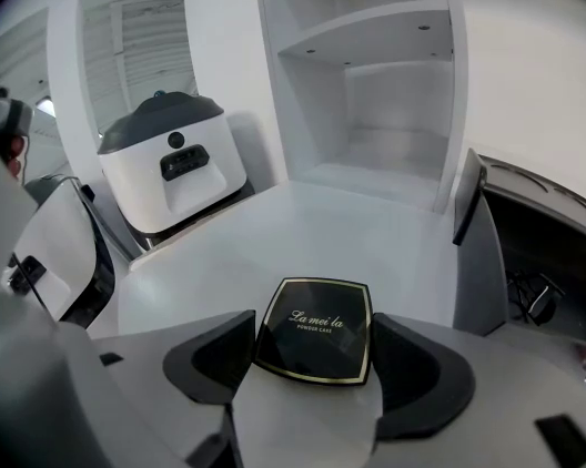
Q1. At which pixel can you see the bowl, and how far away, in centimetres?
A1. I don't see the bowl anywhere in the frame.

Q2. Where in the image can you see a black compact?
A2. (315, 327)

